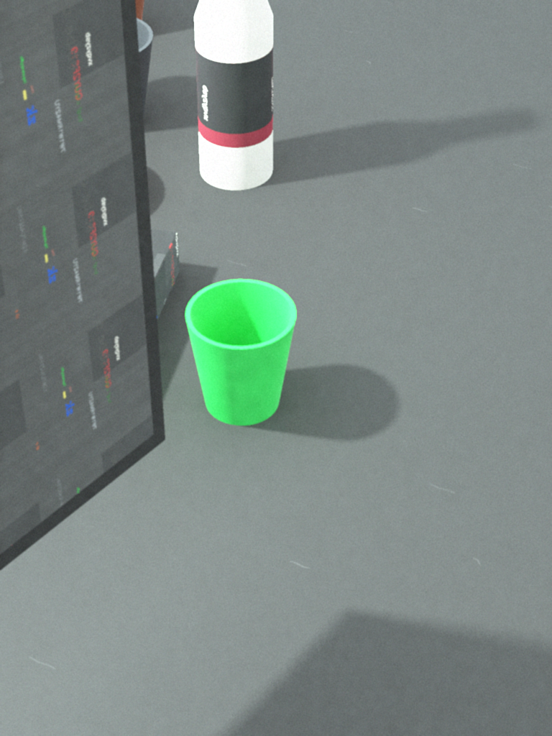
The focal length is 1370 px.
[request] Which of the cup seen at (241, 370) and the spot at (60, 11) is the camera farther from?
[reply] The cup seen at (241, 370).
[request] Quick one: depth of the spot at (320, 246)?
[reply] 1.059 meters.
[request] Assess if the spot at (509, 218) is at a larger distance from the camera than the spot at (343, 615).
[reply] Yep.
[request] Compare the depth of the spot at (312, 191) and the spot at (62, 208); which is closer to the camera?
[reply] The spot at (62, 208).
